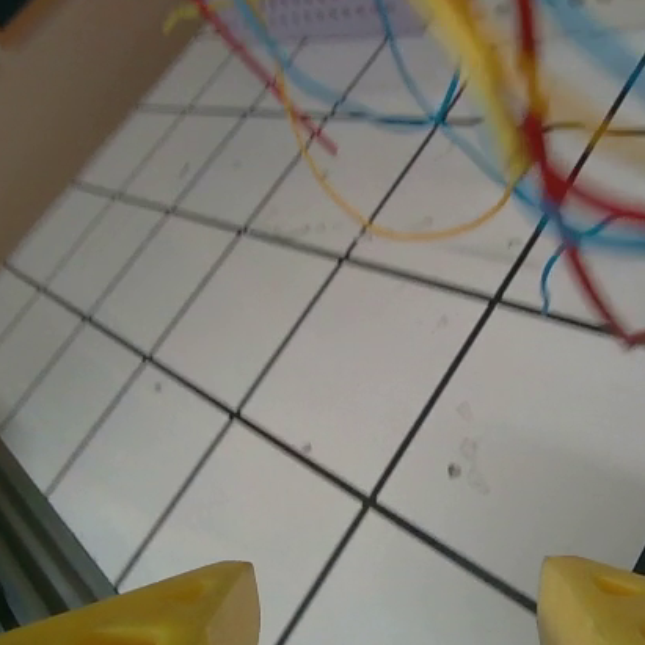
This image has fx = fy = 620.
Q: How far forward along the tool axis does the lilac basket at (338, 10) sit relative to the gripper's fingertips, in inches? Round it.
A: Approx. 17 inches.
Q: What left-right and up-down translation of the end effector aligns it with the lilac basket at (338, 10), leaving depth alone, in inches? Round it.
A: That's 1 inch left and 4 inches up.
